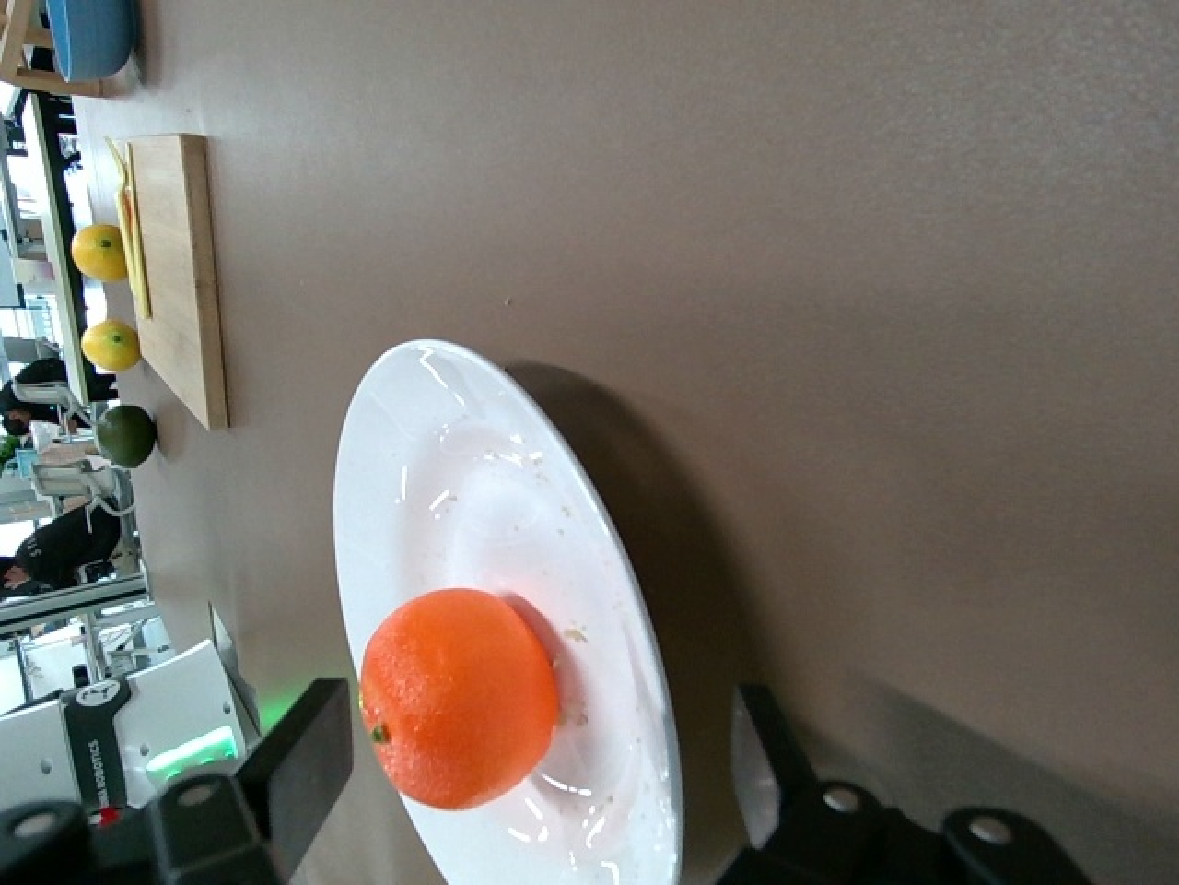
### Report the depth value at the orange near column 455, row 673.
22.9 centimetres.

### The orange near column 455, row 673 less wide than 3 centimetres? (yes/no)
No.

### From this vantage point, how far off is the plate near column 465, row 489?
28.2 centimetres.

### What's the straight distance from the plate near column 465, row 489 over to the orange near column 455, row 673?
7.7 centimetres.

